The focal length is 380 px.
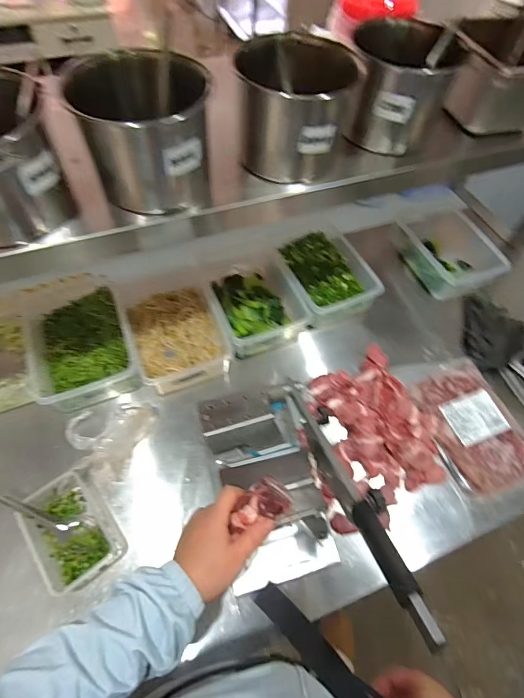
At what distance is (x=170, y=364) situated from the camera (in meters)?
0.66

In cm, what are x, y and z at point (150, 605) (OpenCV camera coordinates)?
(-10.2, 23.5, 34.6)

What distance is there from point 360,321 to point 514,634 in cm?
119.6

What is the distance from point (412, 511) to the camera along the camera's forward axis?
586 mm

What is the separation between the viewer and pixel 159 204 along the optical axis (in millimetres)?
476

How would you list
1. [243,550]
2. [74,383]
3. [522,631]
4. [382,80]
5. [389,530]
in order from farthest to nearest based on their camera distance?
[522,631] → [74,383] → [389,530] → [382,80] → [243,550]

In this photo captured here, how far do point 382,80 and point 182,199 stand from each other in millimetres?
301

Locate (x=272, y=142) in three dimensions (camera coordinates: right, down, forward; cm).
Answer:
(1.3, -25.8, 47.1)

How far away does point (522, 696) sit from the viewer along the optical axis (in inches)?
42.87

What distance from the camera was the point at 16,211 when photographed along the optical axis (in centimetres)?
41.7

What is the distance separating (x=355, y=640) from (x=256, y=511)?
3.377 ft

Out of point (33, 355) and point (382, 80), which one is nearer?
point (382, 80)

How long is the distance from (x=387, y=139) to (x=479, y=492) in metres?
0.55

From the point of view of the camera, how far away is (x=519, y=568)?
126.9 cm

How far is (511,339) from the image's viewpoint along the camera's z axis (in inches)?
28.74

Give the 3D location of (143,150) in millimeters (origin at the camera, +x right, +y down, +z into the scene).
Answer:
(-132, -221, 421)

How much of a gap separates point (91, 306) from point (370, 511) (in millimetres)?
572

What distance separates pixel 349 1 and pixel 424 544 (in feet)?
3.47

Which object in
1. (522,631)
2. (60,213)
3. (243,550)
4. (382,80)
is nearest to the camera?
(243,550)

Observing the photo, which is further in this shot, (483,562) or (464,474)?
(483,562)

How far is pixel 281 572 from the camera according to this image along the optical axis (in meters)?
0.49

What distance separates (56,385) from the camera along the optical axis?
24.85 inches

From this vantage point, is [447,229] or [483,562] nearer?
[447,229]
